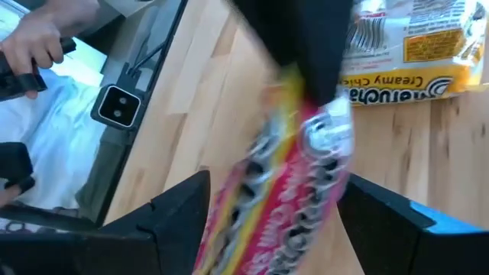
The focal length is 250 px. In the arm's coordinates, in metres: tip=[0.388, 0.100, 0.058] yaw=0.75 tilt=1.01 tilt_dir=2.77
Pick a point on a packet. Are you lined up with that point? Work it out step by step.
Packet: at (416, 38)
Spot straight below the gripper: (325, 208)
Gap right in the image ~ 0.072 m
Gap up in the image ~ 0.067 m
Image right, in the arm's axes = (cos(yaw), sin(yaw)) = (cos(0.75), sin(0.75)) = (0.732, 0.682)
Image up, in the arm's axes = (-sin(yaw), cos(yaw)) = (-0.682, 0.732)
Move = gap right * image right + gap up * image up = 0.072 * (0.732, 0.682) + 0.067 * (-0.682, 0.732) = (0.007, 0.098) m
Target = tip + move = (0.388, 0.100) + (0.007, 0.098) = (0.395, 0.198) m
Distance to move = sqrt(0.007**2 + 0.098**2) = 0.098 m
Lined up (within 0.02 m)? 0.098 >= 0.02, so no
